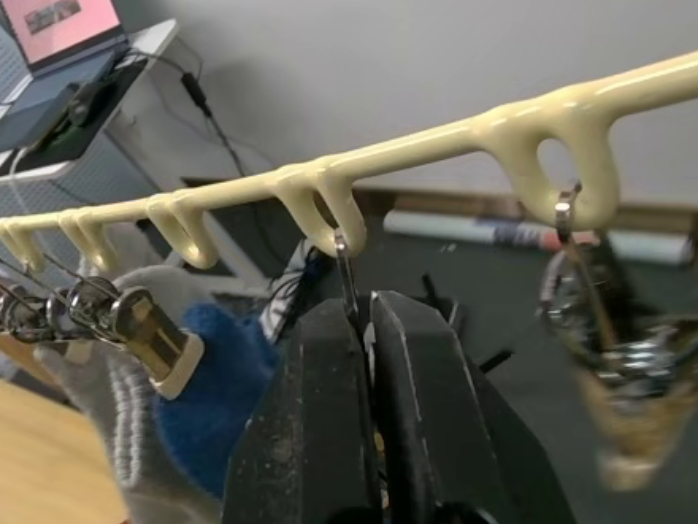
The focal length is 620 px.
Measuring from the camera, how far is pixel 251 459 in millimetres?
66

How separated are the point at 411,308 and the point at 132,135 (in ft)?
3.813

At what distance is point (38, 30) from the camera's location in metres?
1.304

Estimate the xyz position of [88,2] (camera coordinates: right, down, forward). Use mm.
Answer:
(-521, -518, 1194)

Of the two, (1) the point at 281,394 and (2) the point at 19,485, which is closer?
(1) the point at 281,394

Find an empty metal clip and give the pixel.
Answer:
(625, 366)

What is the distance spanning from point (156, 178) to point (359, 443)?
48.11 inches

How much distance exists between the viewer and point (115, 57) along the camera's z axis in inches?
45.92

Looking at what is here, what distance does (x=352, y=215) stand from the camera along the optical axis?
0.331 feet

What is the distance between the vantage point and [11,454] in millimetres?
541

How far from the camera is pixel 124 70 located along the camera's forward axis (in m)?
1.095

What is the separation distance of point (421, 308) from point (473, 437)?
0.027m

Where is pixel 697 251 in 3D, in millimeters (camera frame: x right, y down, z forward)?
(613, -18, 1132)

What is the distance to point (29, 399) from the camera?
22.91 inches

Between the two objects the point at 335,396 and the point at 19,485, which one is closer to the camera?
the point at 335,396

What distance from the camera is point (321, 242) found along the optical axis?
10.6cm

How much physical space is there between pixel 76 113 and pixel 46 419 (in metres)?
0.649
